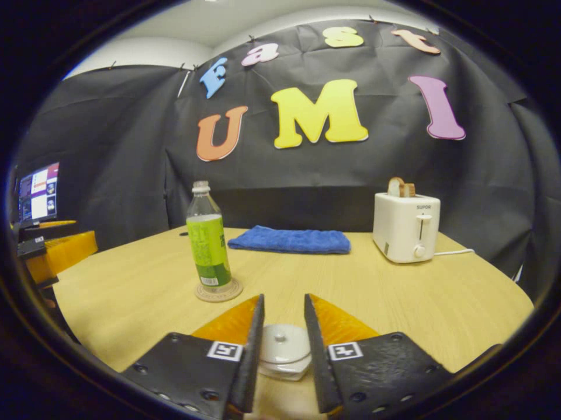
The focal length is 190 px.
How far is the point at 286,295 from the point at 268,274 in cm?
9.1

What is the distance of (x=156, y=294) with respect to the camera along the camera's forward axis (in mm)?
259

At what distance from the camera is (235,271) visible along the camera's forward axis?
0.38 meters

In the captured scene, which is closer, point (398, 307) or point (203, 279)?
point (398, 307)

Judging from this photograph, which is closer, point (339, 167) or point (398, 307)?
point (398, 307)

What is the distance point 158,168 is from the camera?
0.94m

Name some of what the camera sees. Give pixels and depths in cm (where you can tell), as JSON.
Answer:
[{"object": "wooden table", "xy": [436, 303]}, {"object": "white teapot lid", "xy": [285, 346]}, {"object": "bottle", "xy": [209, 242], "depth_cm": 26.7}, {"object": "white toaster", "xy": [406, 227], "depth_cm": 32.8}, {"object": "blue towel", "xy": [290, 238], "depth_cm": 54.4}]

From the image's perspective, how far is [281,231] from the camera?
63.1 centimetres

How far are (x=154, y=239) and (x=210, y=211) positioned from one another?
55.9cm

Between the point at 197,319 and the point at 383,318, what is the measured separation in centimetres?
26.7

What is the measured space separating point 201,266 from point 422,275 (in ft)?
1.38

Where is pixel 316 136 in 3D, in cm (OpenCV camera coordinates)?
(12.7, -30.1, 61.6)

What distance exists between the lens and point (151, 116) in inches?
32.96

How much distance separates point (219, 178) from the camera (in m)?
0.80

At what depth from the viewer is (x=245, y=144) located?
0.74 metres

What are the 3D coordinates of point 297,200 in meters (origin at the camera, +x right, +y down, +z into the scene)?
(0.060, -0.037, 0.672)

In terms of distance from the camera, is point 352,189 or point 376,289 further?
point 352,189

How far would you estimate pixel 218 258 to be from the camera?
10.89 inches
